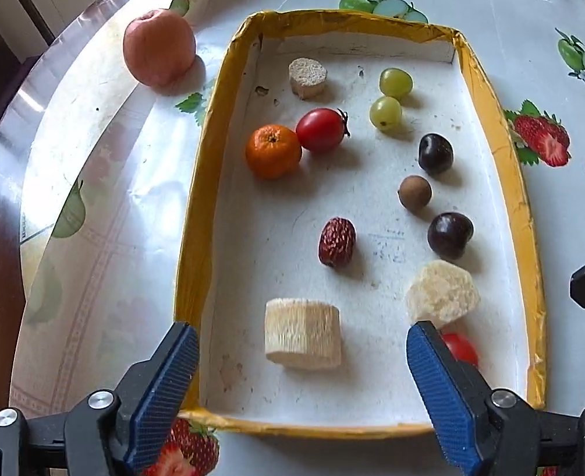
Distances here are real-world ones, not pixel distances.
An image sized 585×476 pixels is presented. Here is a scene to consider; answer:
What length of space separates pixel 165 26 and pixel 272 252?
0.710ft

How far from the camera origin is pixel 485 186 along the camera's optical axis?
22.4 cm

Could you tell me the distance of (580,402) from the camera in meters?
0.15

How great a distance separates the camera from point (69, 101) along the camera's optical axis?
358 mm

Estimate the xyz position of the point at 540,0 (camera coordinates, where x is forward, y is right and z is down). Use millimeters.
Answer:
(300, 316, -304)

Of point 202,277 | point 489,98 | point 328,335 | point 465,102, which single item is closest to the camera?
point 328,335

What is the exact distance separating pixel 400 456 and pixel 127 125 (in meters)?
0.32

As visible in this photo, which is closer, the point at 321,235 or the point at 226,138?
the point at 321,235

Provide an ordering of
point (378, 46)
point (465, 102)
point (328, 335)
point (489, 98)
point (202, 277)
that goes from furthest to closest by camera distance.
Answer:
1. point (378, 46)
2. point (465, 102)
3. point (489, 98)
4. point (202, 277)
5. point (328, 335)

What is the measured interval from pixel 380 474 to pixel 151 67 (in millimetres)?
343

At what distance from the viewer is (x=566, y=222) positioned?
0.21 m

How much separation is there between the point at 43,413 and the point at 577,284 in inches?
10.26

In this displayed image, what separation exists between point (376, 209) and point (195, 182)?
0.11m

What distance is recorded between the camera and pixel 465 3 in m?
0.30

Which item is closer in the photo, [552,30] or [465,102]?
[465,102]

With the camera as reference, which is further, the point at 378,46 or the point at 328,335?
the point at 378,46

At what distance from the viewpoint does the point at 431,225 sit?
0.20m

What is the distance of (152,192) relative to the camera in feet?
0.82

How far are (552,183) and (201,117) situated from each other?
0.28 meters

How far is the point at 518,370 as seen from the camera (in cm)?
17.0

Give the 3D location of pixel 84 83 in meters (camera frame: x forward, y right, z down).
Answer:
(0.368, -0.264, -0.194)

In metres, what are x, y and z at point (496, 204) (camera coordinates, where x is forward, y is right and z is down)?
(0.215, 0.139, -0.023)

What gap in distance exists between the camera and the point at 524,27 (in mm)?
287
